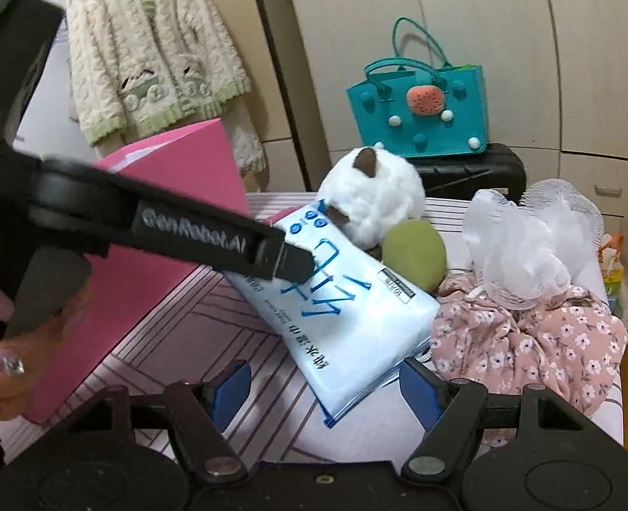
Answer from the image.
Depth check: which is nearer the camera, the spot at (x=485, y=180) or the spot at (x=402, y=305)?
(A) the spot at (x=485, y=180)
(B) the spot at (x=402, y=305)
B
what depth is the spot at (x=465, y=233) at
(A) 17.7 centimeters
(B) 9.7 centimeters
A
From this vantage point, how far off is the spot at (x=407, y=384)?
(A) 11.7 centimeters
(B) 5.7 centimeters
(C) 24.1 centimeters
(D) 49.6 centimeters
A
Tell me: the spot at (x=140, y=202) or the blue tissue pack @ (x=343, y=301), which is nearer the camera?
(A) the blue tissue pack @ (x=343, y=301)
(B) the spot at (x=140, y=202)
B
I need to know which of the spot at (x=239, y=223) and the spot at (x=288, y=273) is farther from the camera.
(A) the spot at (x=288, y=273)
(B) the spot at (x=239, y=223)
A
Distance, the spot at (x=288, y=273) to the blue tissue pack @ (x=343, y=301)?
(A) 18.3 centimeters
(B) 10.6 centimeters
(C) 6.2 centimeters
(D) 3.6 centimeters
D
